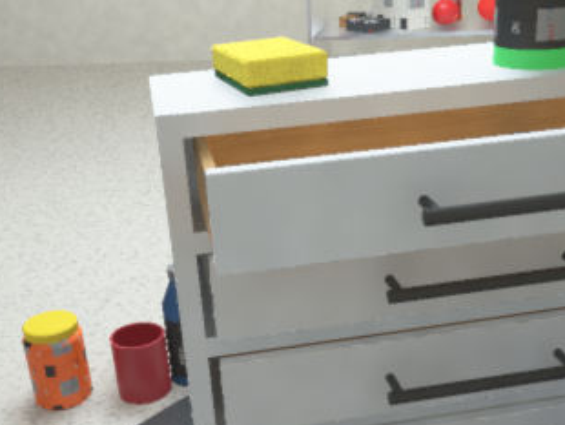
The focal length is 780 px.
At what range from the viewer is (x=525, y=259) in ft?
2.07

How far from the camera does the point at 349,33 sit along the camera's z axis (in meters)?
1.94

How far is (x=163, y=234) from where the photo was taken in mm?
1635

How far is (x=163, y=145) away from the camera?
558 millimetres

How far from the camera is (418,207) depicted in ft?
1.69

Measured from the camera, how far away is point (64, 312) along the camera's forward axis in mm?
1052

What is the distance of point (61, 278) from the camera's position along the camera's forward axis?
1.45m

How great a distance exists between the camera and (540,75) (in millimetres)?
594
